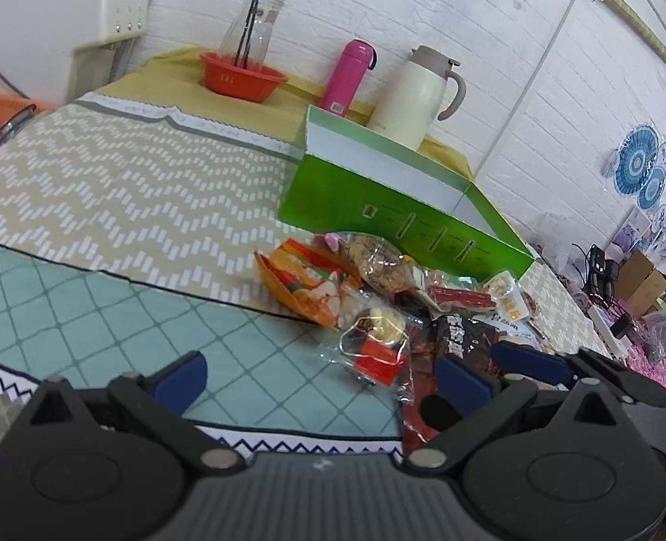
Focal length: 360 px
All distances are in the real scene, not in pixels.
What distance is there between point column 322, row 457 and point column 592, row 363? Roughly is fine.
21 cm
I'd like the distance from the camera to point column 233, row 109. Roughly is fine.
52 cm
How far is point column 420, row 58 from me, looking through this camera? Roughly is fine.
65 cm
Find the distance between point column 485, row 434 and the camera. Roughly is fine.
7 cm
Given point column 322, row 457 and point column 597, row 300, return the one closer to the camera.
point column 322, row 457
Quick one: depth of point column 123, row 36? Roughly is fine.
47 cm
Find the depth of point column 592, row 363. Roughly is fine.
18 cm
